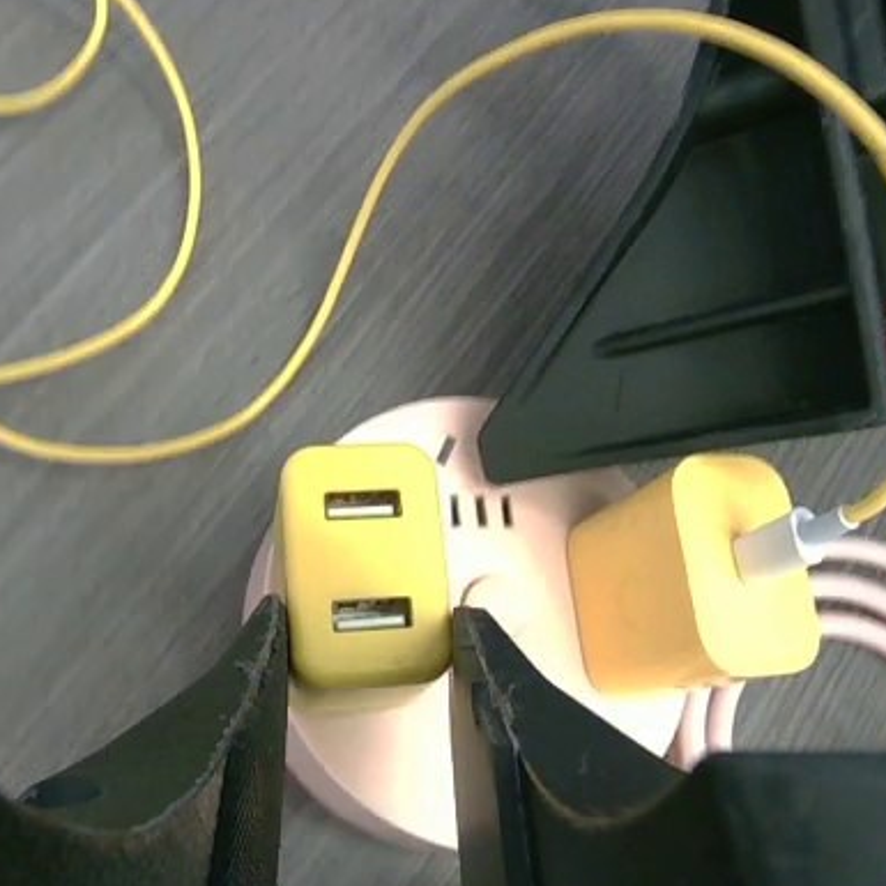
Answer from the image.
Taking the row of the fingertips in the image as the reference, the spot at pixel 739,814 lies below it.
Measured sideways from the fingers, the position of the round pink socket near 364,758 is 0.4 centimeters left.
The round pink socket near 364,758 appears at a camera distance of 18.7 centimeters.
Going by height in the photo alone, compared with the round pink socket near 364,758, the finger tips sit higher.
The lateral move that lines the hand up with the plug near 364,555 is 0.2 centimeters left.
